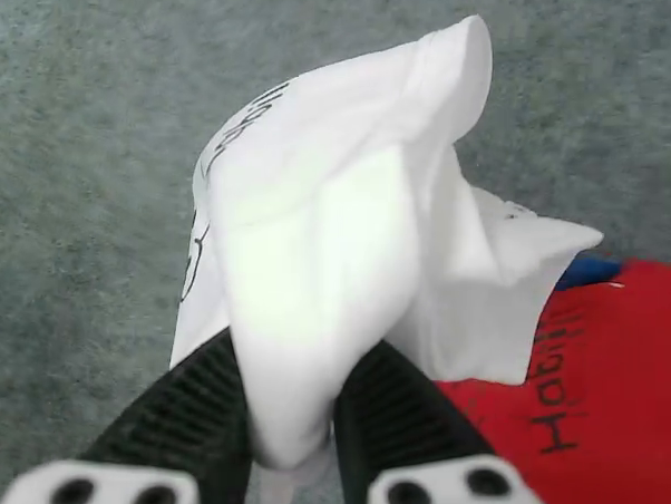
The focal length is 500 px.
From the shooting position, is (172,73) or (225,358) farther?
(172,73)

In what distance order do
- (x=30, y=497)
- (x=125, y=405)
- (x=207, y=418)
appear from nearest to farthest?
1. (x=30, y=497)
2. (x=207, y=418)
3. (x=125, y=405)

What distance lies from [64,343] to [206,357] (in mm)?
196

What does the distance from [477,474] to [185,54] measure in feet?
0.831

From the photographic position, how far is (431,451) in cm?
8.5

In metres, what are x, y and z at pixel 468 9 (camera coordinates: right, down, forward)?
(0.068, -0.124, 0.262)

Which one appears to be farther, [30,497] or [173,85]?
[173,85]

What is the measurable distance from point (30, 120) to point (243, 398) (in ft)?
0.796

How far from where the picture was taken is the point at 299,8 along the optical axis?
0.869 ft

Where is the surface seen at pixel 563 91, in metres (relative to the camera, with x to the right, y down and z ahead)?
(0.115, -0.081, 0.260)

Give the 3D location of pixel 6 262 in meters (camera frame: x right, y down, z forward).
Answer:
(-0.173, 0.006, 0.265)

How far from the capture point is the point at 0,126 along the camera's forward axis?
26.8 centimetres

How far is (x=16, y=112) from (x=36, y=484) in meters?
0.256

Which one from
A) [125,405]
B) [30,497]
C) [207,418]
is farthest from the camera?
[125,405]

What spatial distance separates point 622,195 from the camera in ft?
0.844

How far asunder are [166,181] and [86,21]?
0.316ft

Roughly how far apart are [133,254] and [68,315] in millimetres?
46

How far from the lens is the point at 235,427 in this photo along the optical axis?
0.092 meters

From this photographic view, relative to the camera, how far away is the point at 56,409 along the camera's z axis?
0.856 feet

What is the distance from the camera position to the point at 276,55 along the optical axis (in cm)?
26.4

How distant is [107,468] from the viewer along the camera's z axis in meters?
0.077

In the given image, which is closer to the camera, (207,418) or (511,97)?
(207,418)

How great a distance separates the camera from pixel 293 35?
0.264 m
